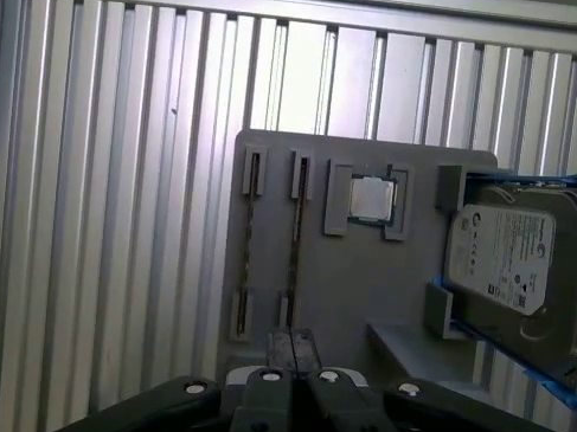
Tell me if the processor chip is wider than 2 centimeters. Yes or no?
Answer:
Yes.
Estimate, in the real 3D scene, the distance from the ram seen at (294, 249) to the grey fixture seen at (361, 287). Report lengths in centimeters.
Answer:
6.2 centimeters.
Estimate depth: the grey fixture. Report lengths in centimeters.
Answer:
36.8 centimeters.
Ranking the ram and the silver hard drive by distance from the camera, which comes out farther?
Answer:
The ram.
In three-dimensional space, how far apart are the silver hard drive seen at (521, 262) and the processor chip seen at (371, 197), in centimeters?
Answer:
11.6 centimeters.
